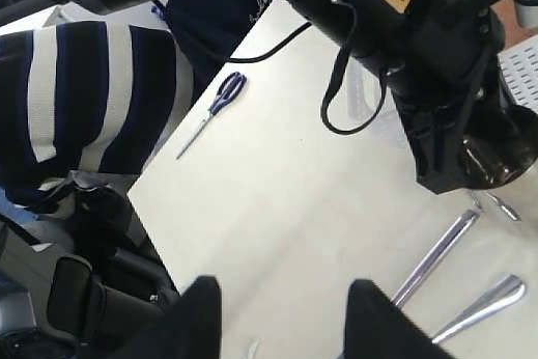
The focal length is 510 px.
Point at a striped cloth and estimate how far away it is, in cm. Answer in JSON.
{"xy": [57, 101], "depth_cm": 116.1}
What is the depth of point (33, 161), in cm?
125.7
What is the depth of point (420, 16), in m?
0.257
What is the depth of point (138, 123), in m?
1.207
